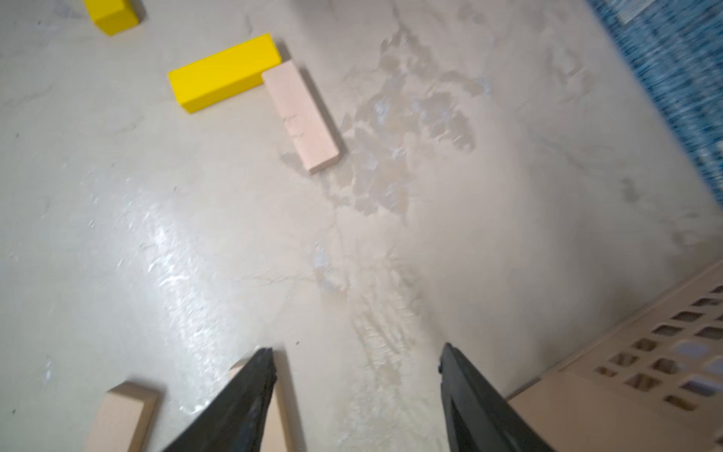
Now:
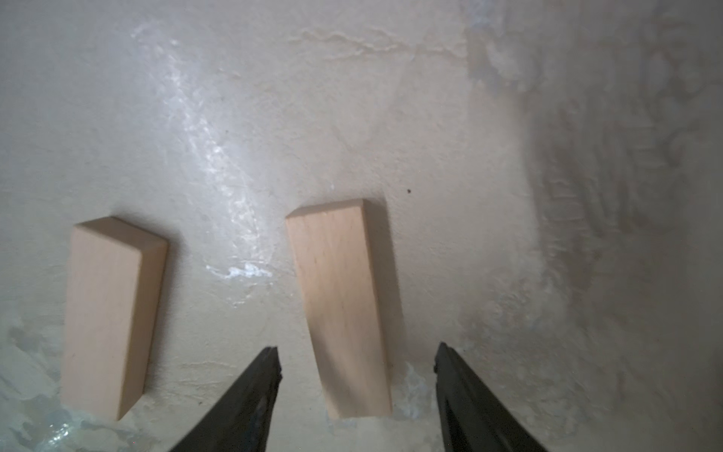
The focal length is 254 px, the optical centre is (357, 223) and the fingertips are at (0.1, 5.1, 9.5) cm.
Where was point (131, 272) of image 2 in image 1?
[135, 418]
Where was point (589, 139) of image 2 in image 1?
[377, 306]
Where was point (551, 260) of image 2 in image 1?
[377, 370]
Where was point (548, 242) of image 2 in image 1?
[372, 360]
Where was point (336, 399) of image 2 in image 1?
out of view
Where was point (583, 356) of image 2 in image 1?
[413, 431]
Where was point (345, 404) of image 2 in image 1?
out of view
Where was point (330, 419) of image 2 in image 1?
out of view
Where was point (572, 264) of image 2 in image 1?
[388, 371]
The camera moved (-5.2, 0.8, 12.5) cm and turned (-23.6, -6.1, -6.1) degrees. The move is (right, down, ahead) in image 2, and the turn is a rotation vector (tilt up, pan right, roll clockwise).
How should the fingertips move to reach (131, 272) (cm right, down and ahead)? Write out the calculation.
Same point in image 1: (135, 418)
Lens distortion: small
Without the rotation = (135, 418) rotated by (23.6, 6.1, 6.1) degrees = (199, 262)
Shift in x = 199 − 131 = 68 px
Pixels from centre = 199 − 357 = -158 px
Depth = (focal length × move right − pixels from centre × move ahead) / shift = (254 × (-5.2) − (-158) × 12.5) / 68 = (-1320.8 − (-1975)) / 68 = 654.2 / 68 = 9.6 cm
Right of the camera = (x − centre x) × depth / focal length = (131 − 357) × 9.6 / 254 = -8.5 cm
Down from the camera = (y − centre y) × depth / focal length = (272 − 223) × 9.6 / 254 = 1.9 cm
Offset = (right, down, depth) − fingertips = (-8.5, 1.9, 9.6) − (0.1, 5.1, 9.5) = (-8.6, -3.2, 0.1) cm
Is that point where the fingertips would close? no
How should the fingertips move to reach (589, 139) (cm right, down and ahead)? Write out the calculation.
Same point in image 1: (377, 306)
Lens distortion: small
Without the rotation = (377, 306) rotated by (23.6, 6.1, 6.1) degrees = (400, 202)
Shift in x = 400 − 589 = -189 px
Pixels from centre = 400 − 357 = 43 px
Depth = (focal length × move right − pixels from centre × move ahead) / shift = (254 × (-5.2) − 43 × 12.5) / (-189) = (-1320.8 − 537.5) / (-189) = -1858.3 / (-189) = 9.8 cm
Right of the camera ≈ 9.0 cm
Down from the camera ≈ -3.1 cm
Offset = (right, down, depth) − fingertips = (9.0, -3.1, 9.8) − (0.1, 5.1, 9.5) = (8.9, -8.2, 0.3) cm
Is that point where the fingertips would close? no
